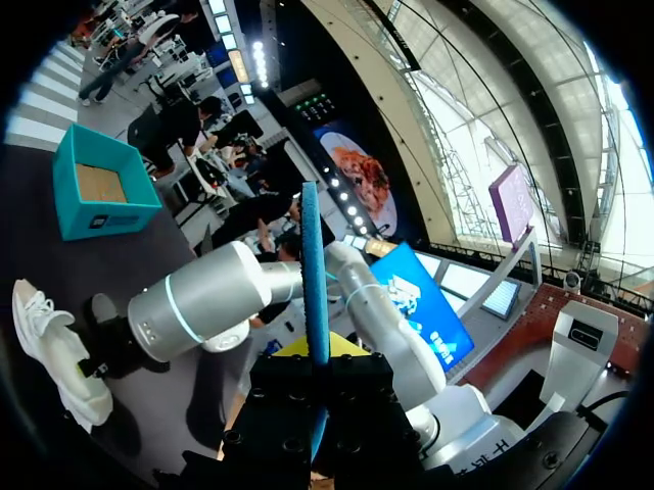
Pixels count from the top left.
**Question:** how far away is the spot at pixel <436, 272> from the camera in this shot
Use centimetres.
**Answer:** 363.5 centimetres

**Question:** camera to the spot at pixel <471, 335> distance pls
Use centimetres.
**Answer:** 199.1 centimetres

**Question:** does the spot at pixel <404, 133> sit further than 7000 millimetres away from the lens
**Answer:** no

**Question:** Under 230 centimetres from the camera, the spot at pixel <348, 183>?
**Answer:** no

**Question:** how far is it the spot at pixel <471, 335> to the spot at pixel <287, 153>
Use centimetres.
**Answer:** 561.6 centimetres

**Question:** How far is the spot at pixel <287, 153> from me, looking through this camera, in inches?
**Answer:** 209.6 inches

